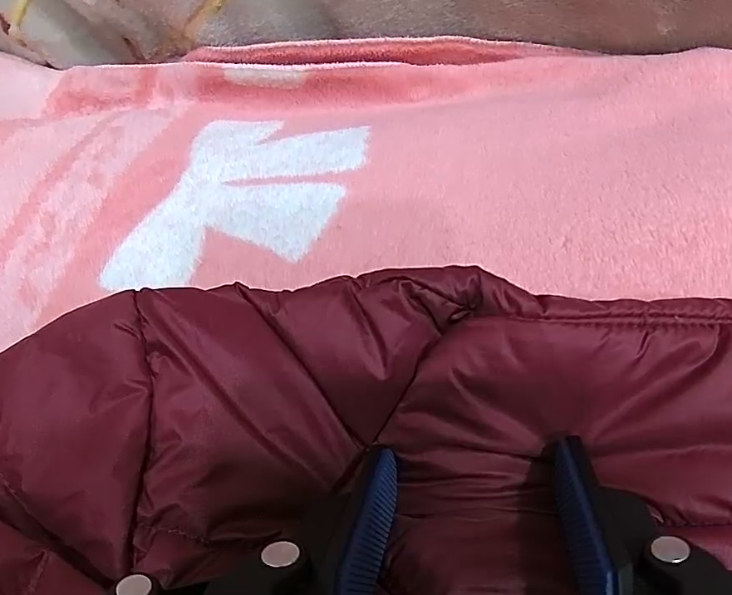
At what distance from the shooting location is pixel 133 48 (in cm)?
25.6

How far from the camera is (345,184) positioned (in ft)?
0.59

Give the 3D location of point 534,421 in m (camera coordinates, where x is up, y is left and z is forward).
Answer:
(-0.028, -0.037, 0.108)

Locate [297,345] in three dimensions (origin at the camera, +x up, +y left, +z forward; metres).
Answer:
(-0.012, 0.017, 0.126)

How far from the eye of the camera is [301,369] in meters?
0.12

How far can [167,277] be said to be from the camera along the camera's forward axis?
0.17 m

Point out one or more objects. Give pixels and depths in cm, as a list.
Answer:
- dark red quilted jacket (724,400): 9.0 cm
- pink blanket (557,159): 16.4 cm

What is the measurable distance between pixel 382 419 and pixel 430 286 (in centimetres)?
3.4

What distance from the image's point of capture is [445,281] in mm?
124

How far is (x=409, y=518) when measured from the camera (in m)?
0.11

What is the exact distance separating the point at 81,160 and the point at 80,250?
0.06 metres

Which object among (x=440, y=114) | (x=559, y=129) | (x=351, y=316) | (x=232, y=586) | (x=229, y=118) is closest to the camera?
(x=232, y=586)

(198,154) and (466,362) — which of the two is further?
(198,154)

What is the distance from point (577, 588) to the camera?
83 millimetres

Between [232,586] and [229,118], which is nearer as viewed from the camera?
[232,586]

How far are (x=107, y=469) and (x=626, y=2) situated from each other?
0.26 metres

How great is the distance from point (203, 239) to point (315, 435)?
3.65 inches

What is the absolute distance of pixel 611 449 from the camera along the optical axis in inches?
3.94
